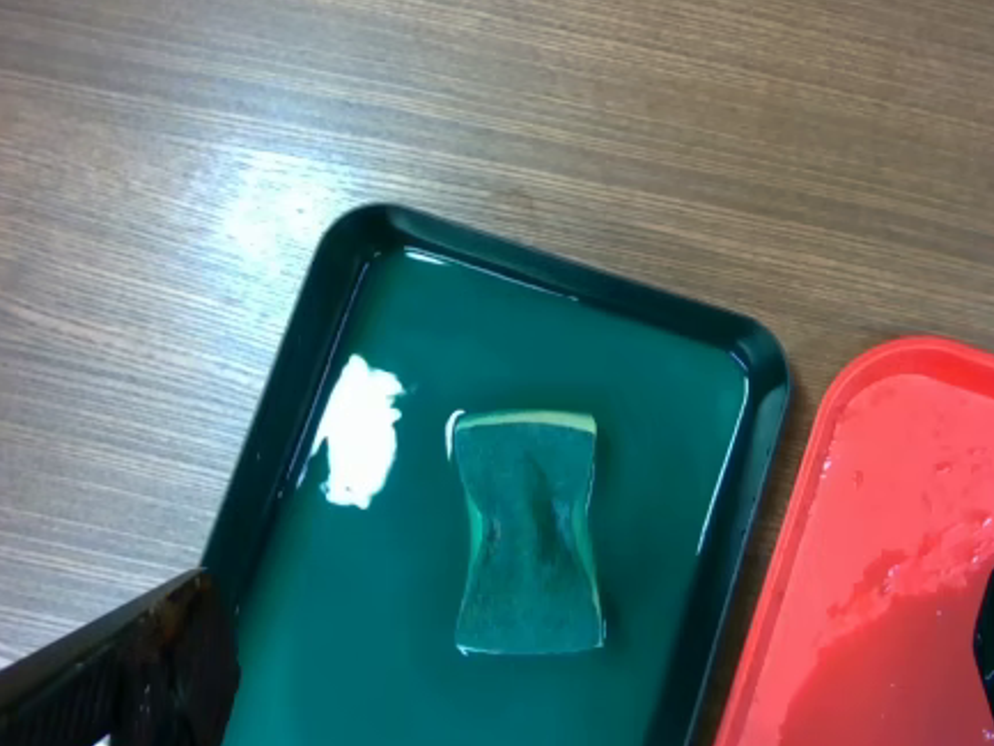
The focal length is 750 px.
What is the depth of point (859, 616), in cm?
30.7
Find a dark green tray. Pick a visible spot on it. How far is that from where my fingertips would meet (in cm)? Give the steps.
Where the fingertips would meet: at (600, 609), depth: about 9.5 cm
Dark green tray: at (480, 324), depth: about 31.7 cm
Forward = object depth - fingertip depth = 31.7 - 9.5 = 22.2 cm
Right of the fingertips: about -5.3 cm
Down from the fingertips: about -4.3 cm
Distance = sqrt(forward^2 + right^2 + down^2) = sqrt(22.2^2 + (-5.3)^2 + (-4.3)^2) = 23.2 cm
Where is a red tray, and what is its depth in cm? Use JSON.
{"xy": [981, 467], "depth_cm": 31.6}
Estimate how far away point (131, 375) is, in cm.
31.4
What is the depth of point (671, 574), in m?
0.305
